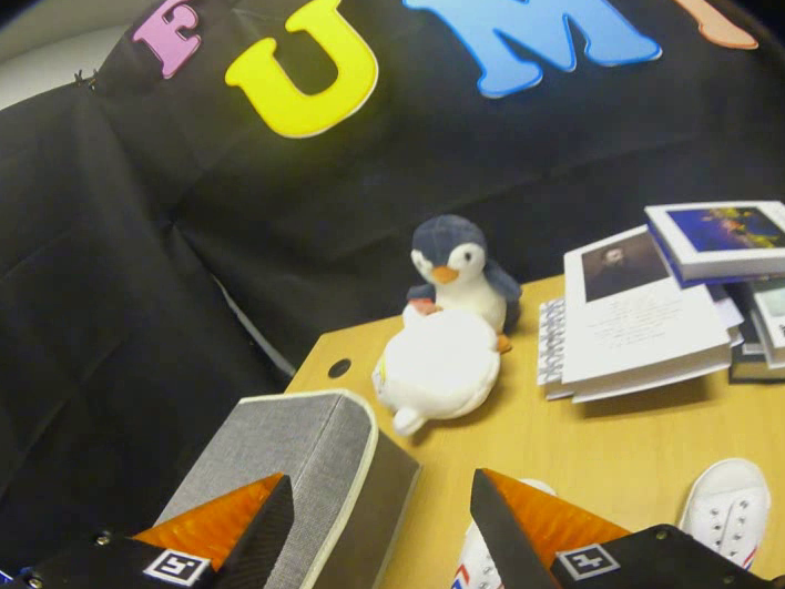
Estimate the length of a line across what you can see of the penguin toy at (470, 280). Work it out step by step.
Real span ≈ 15.8 cm
Edge pixels: (412, 261), (518, 296)
Apparent span = √((518 − 412)² + (296 − 261)²) = 112 px
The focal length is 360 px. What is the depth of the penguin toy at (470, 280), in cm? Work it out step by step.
Distance from the camera = focal length × real span ÷ apparent span = 360 × 15.8 ÷ 112 = 50.8 cm
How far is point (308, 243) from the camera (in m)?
0.840
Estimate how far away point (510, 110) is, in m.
0.463
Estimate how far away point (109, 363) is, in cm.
81.4
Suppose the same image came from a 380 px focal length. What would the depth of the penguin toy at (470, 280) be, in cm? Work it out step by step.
Distance from the camera = focal length × real span ÷ apparent span = 380 × 15.8 ÷ 112 = 53.6 cm
